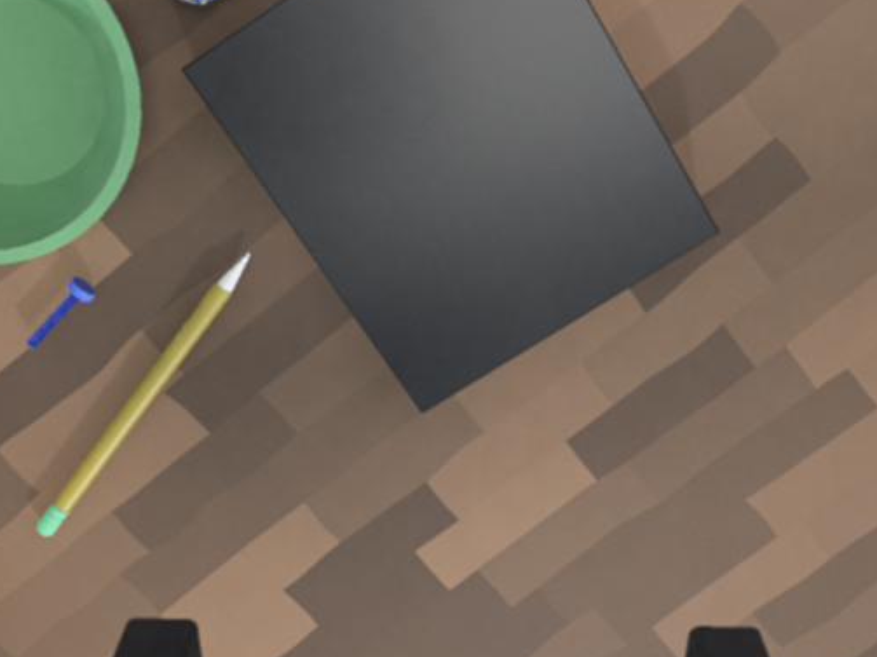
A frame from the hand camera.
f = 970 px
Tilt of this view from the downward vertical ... 17 degrees
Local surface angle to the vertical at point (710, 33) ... 90 degrees
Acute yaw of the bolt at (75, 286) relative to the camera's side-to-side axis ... 46 degrees
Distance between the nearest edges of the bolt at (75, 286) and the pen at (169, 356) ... 31 mm
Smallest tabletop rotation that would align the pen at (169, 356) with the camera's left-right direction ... 52 degrees
